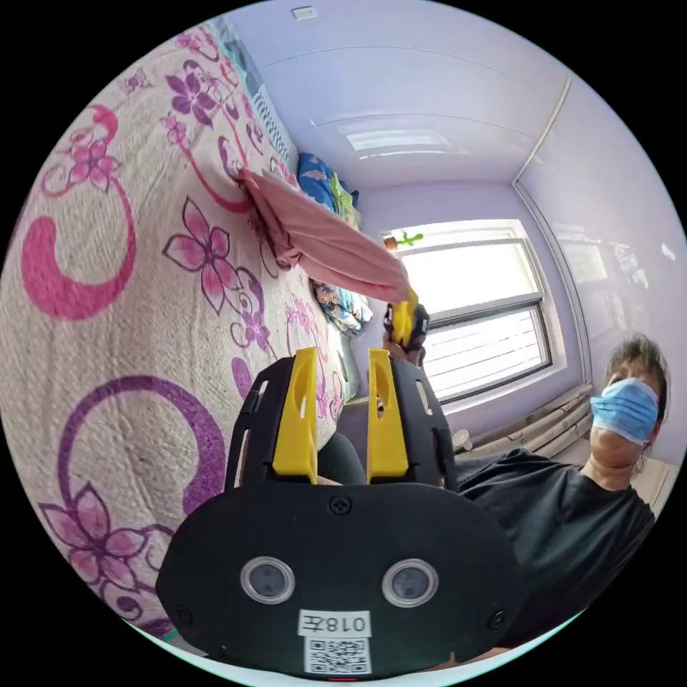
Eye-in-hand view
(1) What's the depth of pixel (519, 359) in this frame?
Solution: 160.8 cm
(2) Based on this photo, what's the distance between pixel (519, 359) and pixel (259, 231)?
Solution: 235.2 cm
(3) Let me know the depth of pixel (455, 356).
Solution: 174.4 cm
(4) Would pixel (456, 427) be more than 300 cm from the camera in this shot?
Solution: no
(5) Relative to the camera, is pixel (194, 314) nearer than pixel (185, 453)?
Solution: no
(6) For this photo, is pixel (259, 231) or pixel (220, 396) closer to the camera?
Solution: pixel (220, 396)
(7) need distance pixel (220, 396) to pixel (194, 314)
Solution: 8.9 cm
